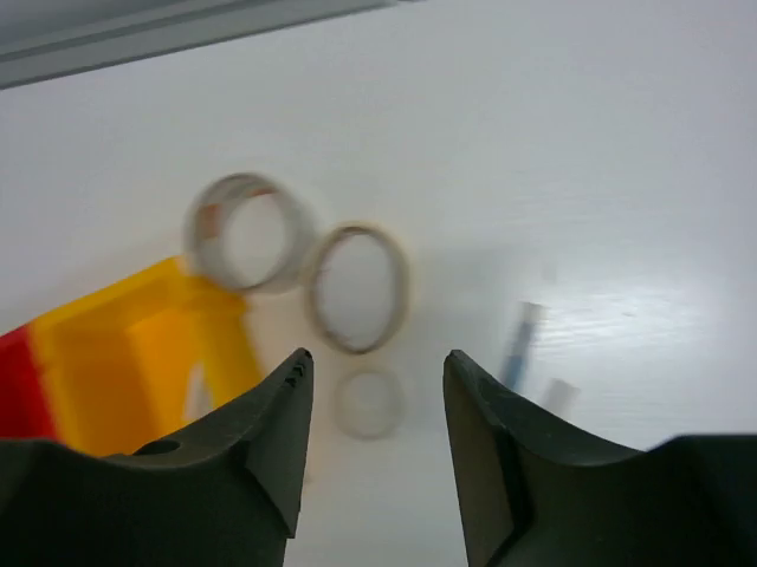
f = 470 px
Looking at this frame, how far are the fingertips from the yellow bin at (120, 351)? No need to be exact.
approx. 0.29 meters

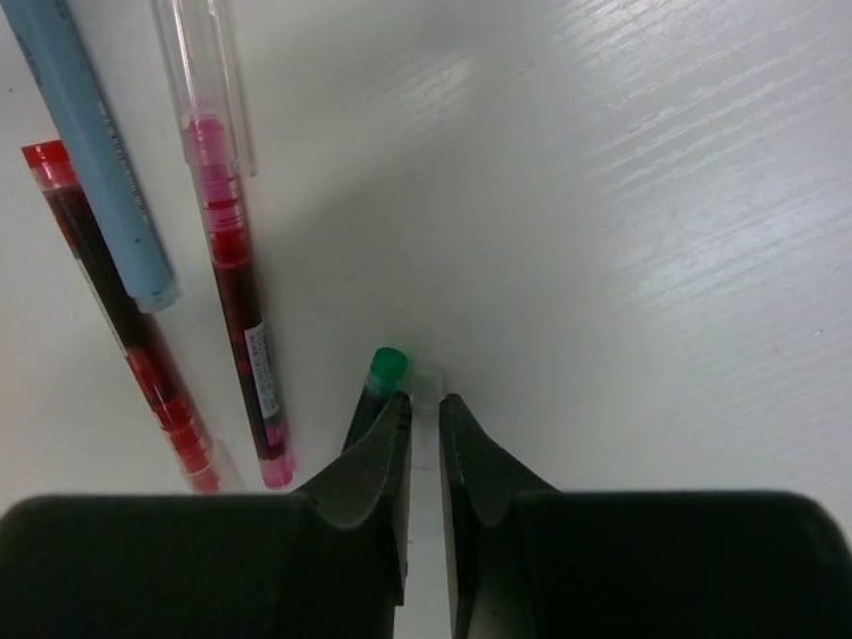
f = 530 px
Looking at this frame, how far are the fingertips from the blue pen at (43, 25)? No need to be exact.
approx. 0.13 meters

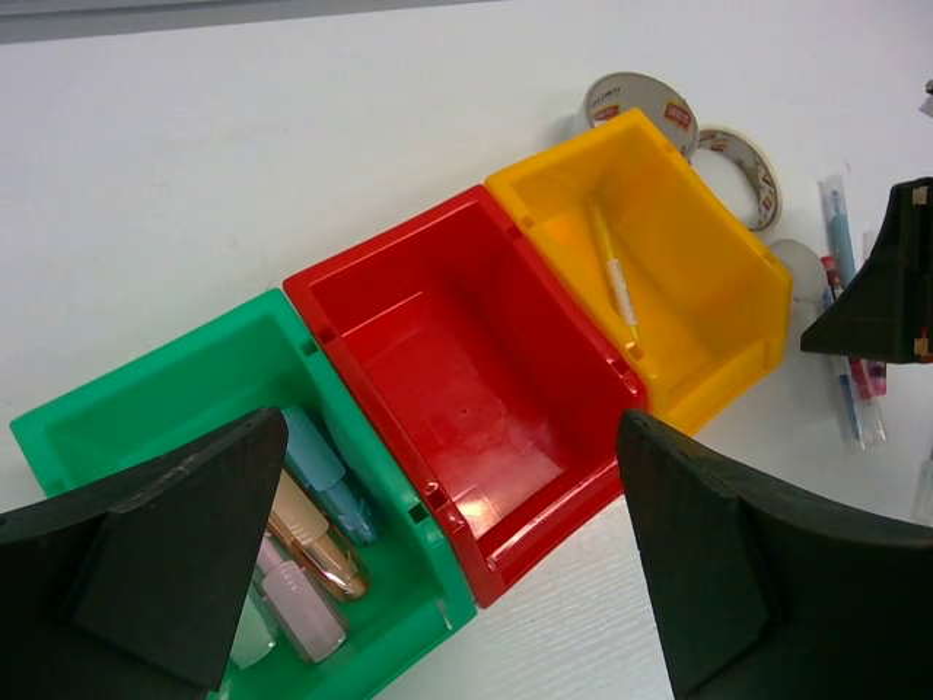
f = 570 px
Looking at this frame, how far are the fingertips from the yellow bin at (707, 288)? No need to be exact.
approx. 0.26 meters

